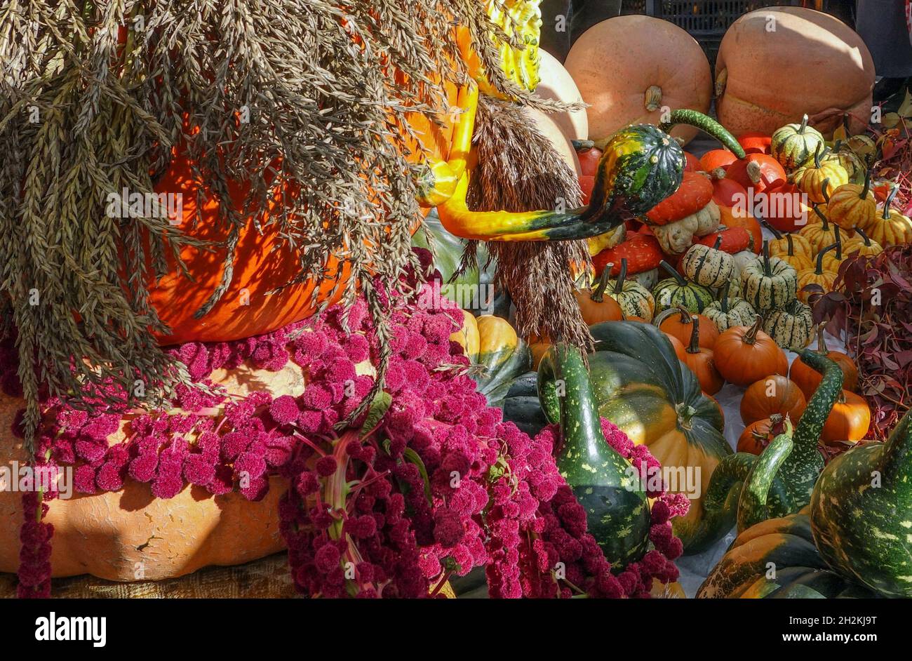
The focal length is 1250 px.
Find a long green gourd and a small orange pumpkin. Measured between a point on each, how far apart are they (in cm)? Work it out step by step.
Long green gourd: pixel (595, 462), depth ~ 120.6 cm
Small orange pumpkin: pixel (701, 361), depth ~ 186.5 cm
Difference in the image plane ~ 24.5 cm
Depth difference = 186.5 - 120.6 = 65.9 cm
Distance = sqrt(difference in the image plane**2 + depth difference**2) = sqrt(24.5**2 + 65.9**2) = 70.3 cm
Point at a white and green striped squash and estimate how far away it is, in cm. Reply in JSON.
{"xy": [769, 282], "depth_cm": 201.2}
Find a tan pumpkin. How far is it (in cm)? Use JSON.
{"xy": [790, 72], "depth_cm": 252.5}
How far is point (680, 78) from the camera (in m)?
2.576
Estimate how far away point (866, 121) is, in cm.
261.3
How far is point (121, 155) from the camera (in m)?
0.971
